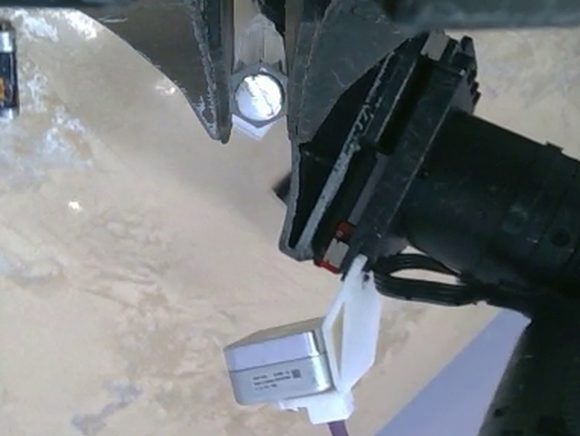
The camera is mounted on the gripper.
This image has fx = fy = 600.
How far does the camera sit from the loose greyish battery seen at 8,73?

about 257 mm

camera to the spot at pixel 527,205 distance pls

about 204 mm

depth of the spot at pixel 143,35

about 82 mm

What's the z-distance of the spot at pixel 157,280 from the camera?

about 387 mm

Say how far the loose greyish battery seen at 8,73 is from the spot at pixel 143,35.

about 208 mm

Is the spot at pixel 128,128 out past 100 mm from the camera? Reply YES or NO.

YES

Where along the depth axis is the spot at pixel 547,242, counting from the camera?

about 201 mm

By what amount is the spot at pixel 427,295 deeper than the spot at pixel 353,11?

about 140 mm

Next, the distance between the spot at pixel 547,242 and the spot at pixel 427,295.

about 43 mm

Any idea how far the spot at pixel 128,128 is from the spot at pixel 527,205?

about 202 mm

